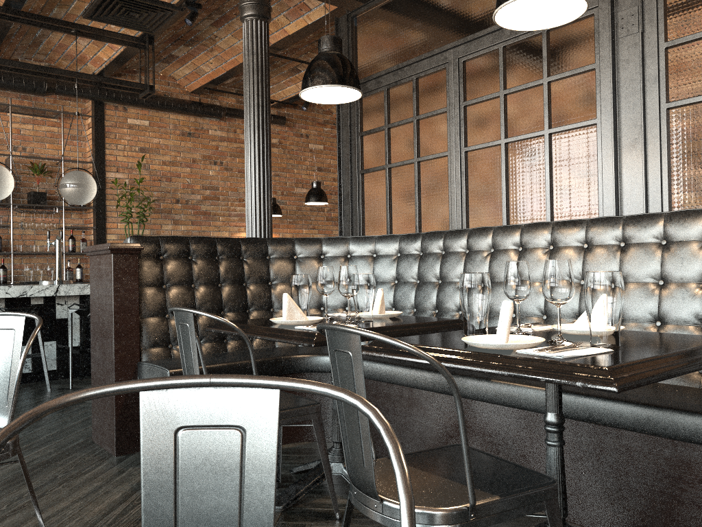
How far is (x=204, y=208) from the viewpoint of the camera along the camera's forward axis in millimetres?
8558

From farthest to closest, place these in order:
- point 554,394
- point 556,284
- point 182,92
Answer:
point 182,92, point 554,394, point 556,284

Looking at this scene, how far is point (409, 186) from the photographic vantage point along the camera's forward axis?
445cm

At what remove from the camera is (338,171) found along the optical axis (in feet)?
16.6

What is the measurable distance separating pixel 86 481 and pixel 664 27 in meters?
3.58

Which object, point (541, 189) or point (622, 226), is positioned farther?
point (541, 189)

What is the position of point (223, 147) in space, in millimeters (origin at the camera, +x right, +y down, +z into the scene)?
(-1832, -1674, 8757)

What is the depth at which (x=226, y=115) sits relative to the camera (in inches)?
338

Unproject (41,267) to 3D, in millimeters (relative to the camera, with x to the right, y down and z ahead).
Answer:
(-3739, 54, 7345)

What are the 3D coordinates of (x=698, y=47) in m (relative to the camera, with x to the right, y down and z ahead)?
(1.66, -1.03, 2.91)

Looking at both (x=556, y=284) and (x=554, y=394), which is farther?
(x=554, y=394)

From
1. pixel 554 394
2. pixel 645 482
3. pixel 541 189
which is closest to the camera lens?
pixel 554 394

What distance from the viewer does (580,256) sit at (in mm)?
2870

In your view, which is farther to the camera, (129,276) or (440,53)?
(440,53)

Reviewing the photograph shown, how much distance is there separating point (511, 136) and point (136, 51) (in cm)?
485

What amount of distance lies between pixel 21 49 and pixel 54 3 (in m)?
1.52

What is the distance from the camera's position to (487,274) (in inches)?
77.8

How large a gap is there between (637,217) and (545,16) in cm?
110

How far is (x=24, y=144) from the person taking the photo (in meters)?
7.51

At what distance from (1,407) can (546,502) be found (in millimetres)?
1832

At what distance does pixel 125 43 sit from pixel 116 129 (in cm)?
165

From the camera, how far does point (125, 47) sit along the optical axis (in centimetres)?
675

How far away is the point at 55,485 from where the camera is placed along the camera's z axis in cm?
285
